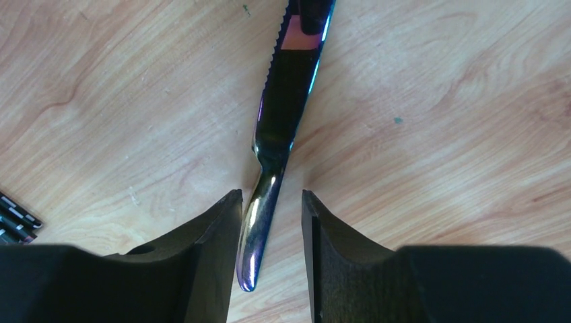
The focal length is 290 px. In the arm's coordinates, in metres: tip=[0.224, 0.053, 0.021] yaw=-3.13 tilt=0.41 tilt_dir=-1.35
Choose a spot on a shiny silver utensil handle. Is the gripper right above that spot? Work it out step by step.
Shiny silver utensil handle: at (256, 222)
Where the gripper would land: (272, 193)
Offset right in the image ≈ -0.009 m
Offset up in the image ≈ -0.018 m
Image right, in the arm's axes = (cos(yaw), sin(yaw)) = (cos(-3.13), sin(-3.13)) = (-1.000, -0.012)
Image up, in the arm's axes = (-sin(yaw), cos(yaw)) = (0.012, -1.000)
Move = offset right * image right + offset up * image up = -0.009 * (-1.000, -0.012) + (-0.018) * (0.012, -1.000) = (0.009, 0.018) m
New position = tip + move = (0.224, 0.053) + (0.009, 0.018) = (0.233, 0.071) m
Distance to move = sqrt(0.009^2 + 0.018^2) = 0.02012 m
Lined up (within 0.02 m)? 0.02012 >= 0.02, so no
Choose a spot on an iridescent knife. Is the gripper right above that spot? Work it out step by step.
Iridescent knife: at (300, 42)
Where the gripper would land: (272, 193)
Offset right in the image ≈ 0.013 m
Offset up in the image ≈ 0.075 m
Image right, in the arm's axes = (cos(yaw), sin(yaw)) = (cos(-3.13), sin(-3.13)) = (-1.000, -0.012)
Image up, in the arm's axes = (-sin(yaw), cos(yaw)) = (0.012, -1.000)
Move = offset right * image right + offset up * image up = 0.013 * (-1.000, -0.012) + 0.075 * (0.012, -1.000) = (-0.012, -0.075) m
New position = tip + move = (0.224, 0.053) + (-0.012, -0.075) = (0.212, -0.022) m
Distance to move = sqrt((-0.012)^2 + (-0.075)^2) = 0.076 m
Lined up (within 0.02 m)? 0.076 >= 0.02, so no
